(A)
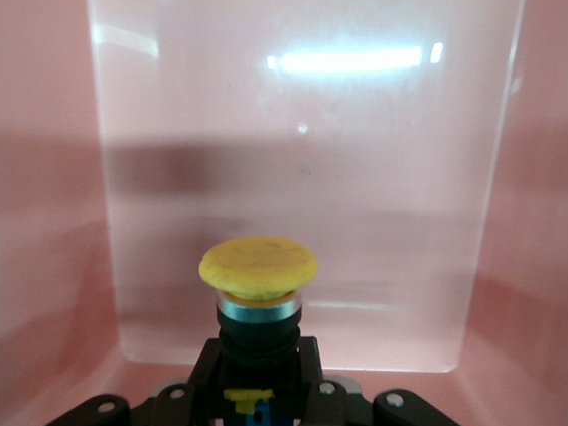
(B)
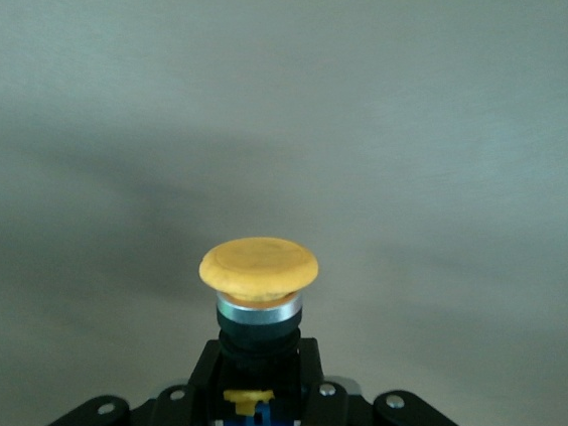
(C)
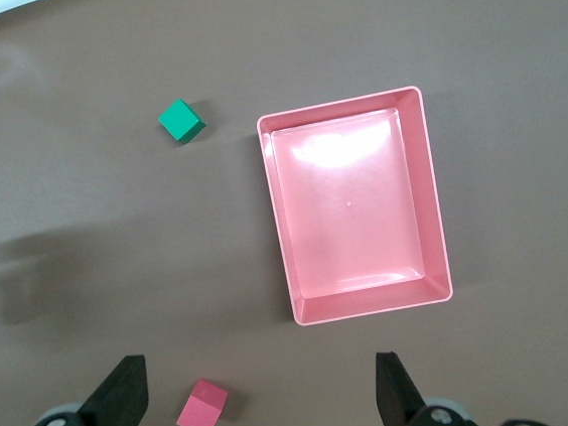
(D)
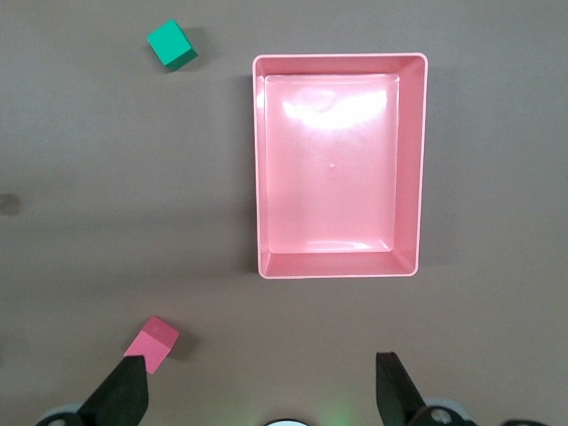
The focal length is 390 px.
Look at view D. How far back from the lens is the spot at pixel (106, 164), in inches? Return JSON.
{"result_in": 25.8}

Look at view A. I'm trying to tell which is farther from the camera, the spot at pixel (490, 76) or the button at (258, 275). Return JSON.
{"result": "spot at pixel (490, 76)"}

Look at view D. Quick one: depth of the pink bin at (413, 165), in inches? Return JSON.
{"result_in": 23.1}

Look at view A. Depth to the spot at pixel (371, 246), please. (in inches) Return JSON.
{"result_in": 8.9}

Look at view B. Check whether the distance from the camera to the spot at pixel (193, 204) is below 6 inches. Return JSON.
{"result": false}

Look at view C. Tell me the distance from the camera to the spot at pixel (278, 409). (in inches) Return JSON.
{"result_in": 28.0}

